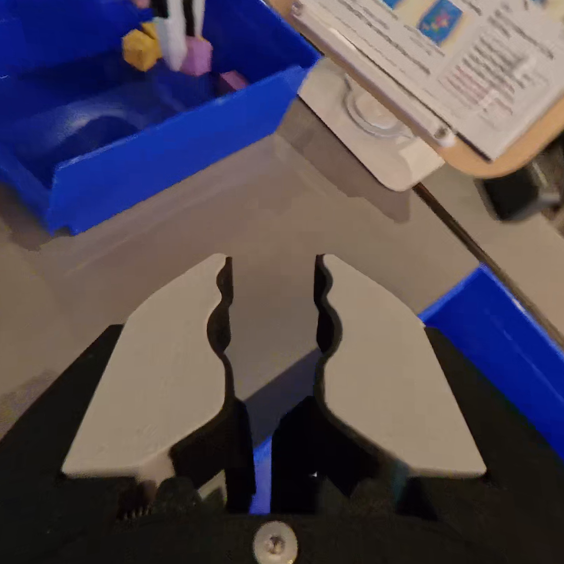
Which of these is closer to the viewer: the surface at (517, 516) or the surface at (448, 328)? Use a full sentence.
Between the surface at (517, 516) and the surface at (448, 328), the one more in the foreground is the surface at (517, 516).

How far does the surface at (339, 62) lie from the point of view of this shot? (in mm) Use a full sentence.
Measured from the camera, the surface at (339, 62) is 393 millimeters away.

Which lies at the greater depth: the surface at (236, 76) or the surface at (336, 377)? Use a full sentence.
Between the surface at (236, 76) and the surface at (336, 377), the more distant from the lens is the surface at (236, 76).

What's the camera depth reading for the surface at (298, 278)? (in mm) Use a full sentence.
Along the camera's viewing axis, the surface at (298, 278) is 381 millimeters out.

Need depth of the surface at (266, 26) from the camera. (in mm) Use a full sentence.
The surface at (266, 26) lies at roughly 398 millimeters from the camera.

